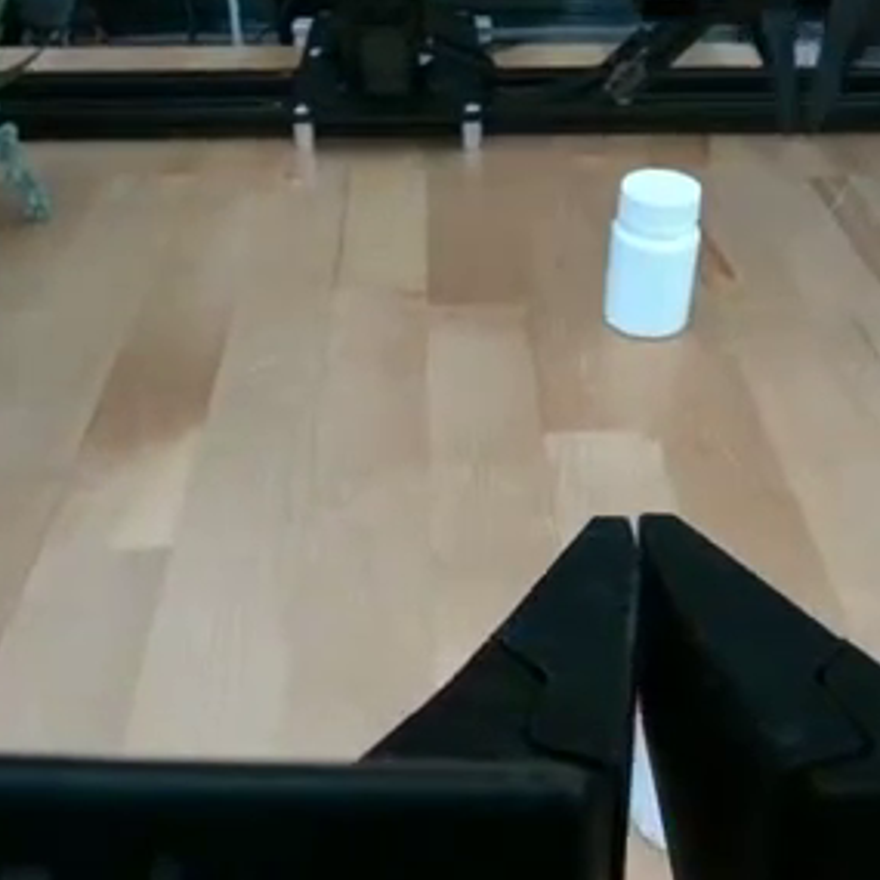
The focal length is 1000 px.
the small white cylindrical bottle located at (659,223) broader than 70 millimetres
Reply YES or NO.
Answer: NO
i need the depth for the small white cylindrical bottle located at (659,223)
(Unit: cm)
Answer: Maybe 43.4 centimetres.
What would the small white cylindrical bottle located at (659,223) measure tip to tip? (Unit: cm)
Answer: Estimated 7.5 centimetres.
